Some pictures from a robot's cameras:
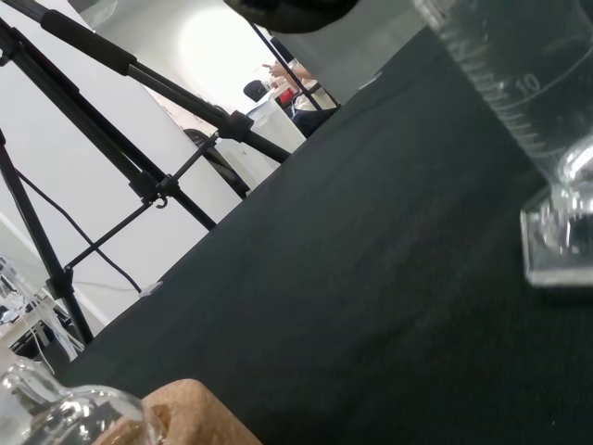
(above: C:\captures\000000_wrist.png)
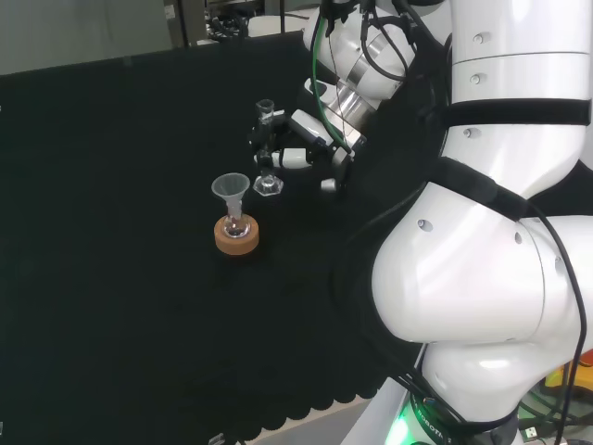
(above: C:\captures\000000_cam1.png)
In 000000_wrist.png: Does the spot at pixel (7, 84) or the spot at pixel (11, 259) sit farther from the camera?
spot at pixel (11, 259)

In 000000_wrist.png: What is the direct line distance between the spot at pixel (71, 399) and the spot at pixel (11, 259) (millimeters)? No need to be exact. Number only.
2557

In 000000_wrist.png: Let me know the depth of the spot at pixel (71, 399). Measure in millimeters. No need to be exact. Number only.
154

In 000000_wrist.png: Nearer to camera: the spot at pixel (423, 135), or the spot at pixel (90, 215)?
spot at pixel (423, 135)

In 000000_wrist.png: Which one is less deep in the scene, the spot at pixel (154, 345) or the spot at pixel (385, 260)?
spot at pixel (385, 260)

